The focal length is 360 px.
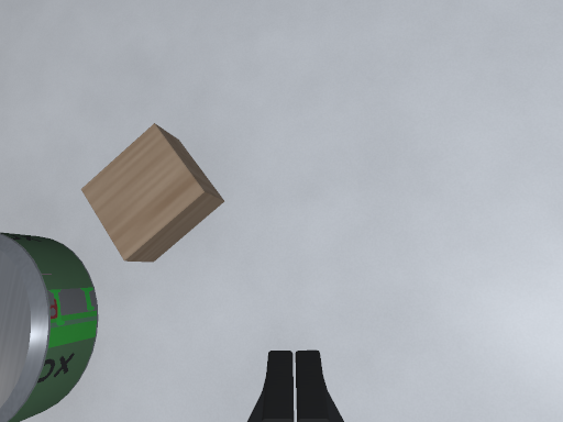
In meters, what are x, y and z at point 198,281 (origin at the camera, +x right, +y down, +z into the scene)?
(-0.038, 0.032, 0.163)

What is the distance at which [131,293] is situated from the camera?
0.17 meters

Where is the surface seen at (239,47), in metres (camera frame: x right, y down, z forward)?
(-0.021, -0.080, 0.177)

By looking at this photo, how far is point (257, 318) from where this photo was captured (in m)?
0.15

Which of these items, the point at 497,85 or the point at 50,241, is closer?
the point at 497,85

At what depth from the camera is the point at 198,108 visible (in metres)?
0.18

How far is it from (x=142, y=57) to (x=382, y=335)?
0.588ft

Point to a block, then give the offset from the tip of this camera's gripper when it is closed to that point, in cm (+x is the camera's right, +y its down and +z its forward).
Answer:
(151, 196), offset (-5.9, -6.5, 1.5)

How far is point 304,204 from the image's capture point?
0.514 feet

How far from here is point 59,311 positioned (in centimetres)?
14.8

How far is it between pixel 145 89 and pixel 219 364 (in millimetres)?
140

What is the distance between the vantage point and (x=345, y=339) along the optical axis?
144mm

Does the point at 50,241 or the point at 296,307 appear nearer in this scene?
the point at 296,307

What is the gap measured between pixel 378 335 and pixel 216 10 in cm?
17.3

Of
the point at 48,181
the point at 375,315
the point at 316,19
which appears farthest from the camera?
the point at 48,181

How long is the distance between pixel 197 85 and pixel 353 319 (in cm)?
13.2

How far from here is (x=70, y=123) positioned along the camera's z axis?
195mm

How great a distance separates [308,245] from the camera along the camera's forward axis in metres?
0.15
